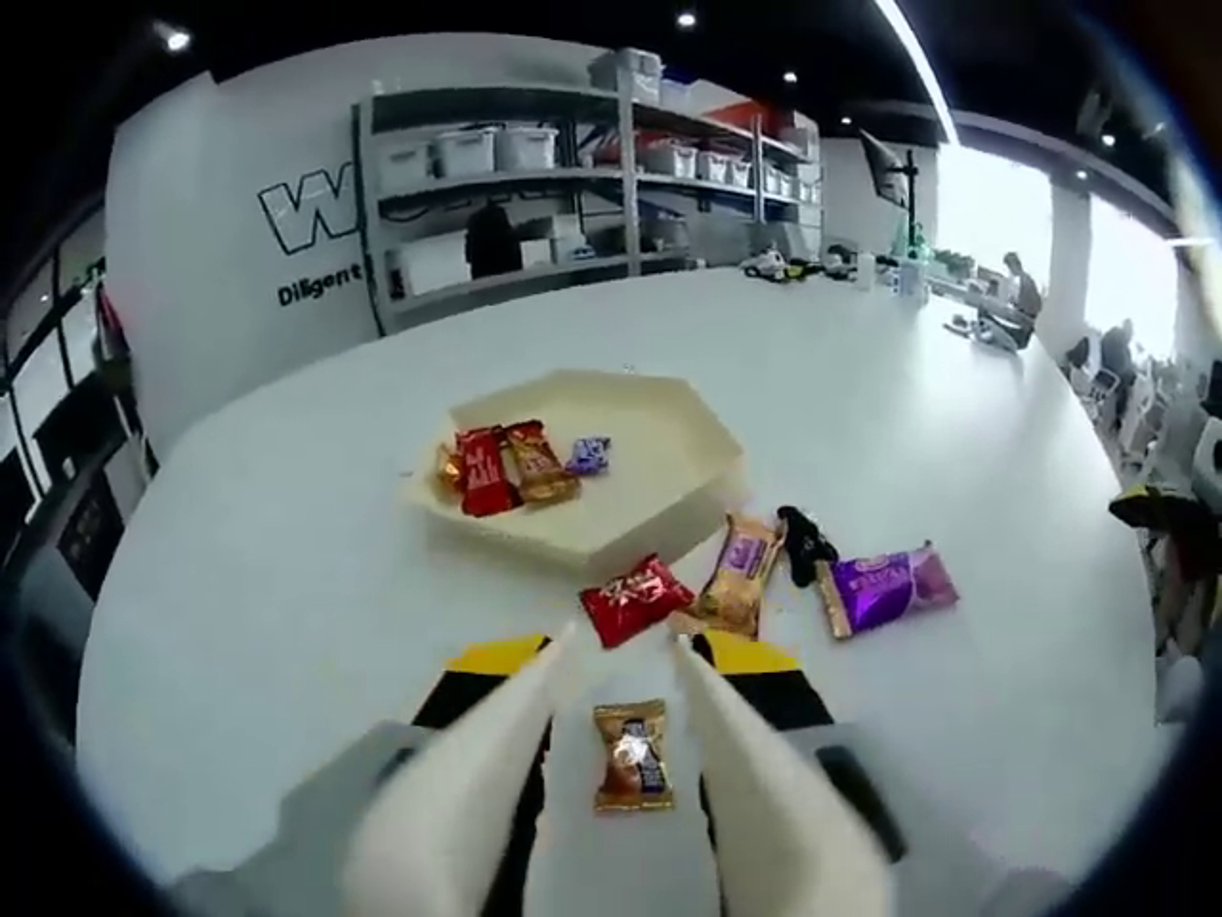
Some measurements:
1. Putting the purple packet at (867, 591) into the spot the brown packet at (634, 784) currently occupies means moving it which way in the image, left or right?
left
2. Packing a shelf left to right in the order shown in the photo, does the purple packet at (867, 591) go in after or before the red packet at (646, 593)?
after
3. If the purple packet at (867, 591) were perfectly sharp in this shot, would any blur on the brown packet at (634, 784) come from it being in front of the focus or behind the focus?
in front of the focus
